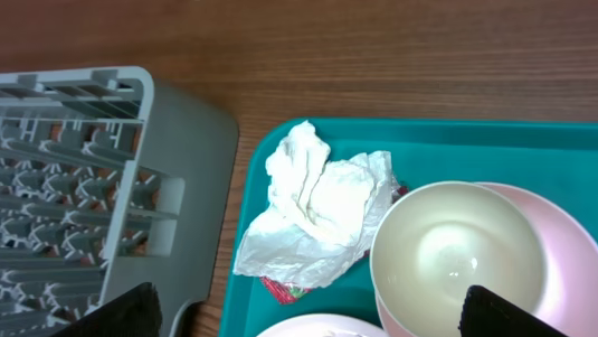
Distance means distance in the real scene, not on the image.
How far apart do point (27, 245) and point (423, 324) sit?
427 millimetres

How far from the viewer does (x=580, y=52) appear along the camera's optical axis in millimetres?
249

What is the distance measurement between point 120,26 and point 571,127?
18.79 inches

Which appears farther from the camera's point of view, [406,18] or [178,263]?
[406,18]

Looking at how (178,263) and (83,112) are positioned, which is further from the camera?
(83,112)

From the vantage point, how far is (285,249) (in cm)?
26.8

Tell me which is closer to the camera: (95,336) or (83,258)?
(95,336)

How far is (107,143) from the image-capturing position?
383mm

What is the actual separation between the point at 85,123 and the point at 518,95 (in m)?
0.430

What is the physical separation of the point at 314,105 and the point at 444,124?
0.114 m

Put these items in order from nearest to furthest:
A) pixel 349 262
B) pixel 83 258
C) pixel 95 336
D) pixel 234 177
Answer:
pixel 95 336
pixel 349 262
pixel 234 177
pixel 83 258

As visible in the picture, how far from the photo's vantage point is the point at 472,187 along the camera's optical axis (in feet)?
0.569

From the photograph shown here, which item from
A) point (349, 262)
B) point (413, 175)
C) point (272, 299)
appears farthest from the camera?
point (272, 299)

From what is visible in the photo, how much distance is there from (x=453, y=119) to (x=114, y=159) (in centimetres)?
32.1

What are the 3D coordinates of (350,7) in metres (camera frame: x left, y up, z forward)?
(-0.048, 0.148, 0.331)

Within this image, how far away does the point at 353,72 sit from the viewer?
0.315 metres

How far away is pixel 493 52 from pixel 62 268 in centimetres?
43.2

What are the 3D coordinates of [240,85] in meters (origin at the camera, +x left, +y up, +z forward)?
(0.056, 0.081, 0.356)

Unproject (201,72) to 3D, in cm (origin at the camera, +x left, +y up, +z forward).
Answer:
(10.0, 10.0, 38.0)

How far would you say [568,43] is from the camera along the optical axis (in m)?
0.254

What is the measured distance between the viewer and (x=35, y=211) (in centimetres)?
37.4

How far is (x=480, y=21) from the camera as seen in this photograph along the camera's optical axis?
11.10 inches

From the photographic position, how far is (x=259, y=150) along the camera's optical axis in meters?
0.310
